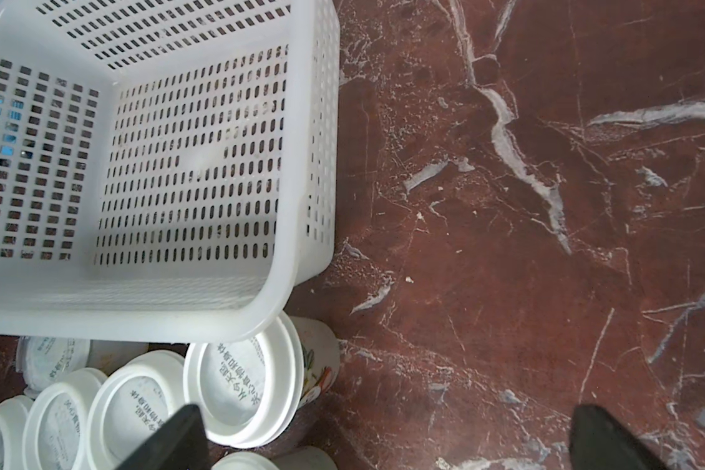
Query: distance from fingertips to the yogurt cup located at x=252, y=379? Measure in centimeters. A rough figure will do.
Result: Distance is 16 centimeters.
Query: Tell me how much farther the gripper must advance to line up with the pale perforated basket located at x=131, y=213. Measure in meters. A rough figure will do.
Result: That'd be 0.28 meters.
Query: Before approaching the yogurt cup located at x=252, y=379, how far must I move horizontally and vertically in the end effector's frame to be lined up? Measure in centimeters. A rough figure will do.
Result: You'd move 8 centimeters left and 11 centimeters down.
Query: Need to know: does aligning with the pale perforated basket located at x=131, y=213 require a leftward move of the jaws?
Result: Yep.
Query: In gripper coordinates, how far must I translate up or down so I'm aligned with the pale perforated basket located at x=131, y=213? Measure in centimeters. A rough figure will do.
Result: Move 11 centimeters down.
